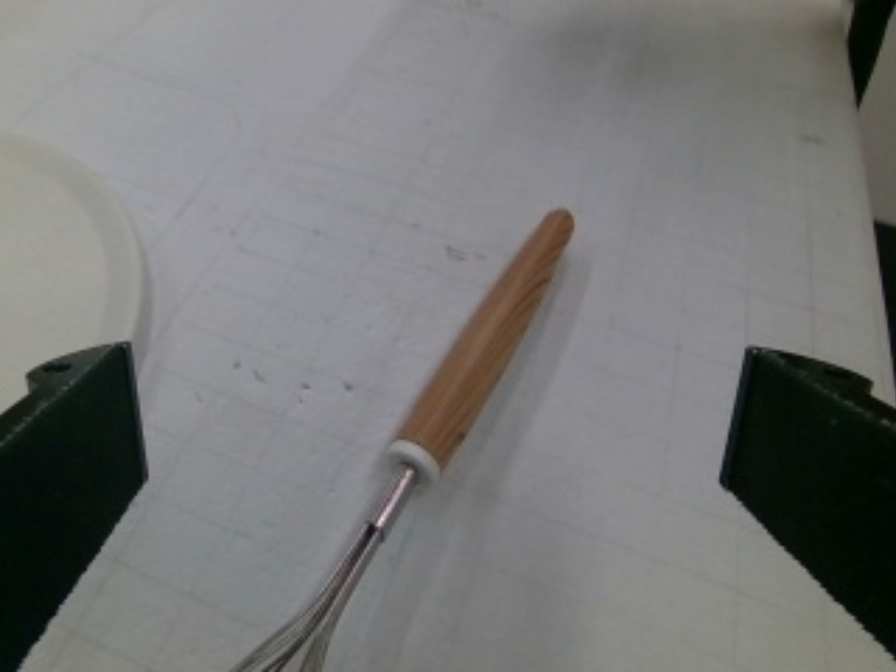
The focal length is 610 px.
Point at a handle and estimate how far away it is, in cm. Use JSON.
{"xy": [441, 421], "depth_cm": 17.5}
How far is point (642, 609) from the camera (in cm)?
16.9
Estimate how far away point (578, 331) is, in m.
0.22
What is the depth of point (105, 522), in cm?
8.1
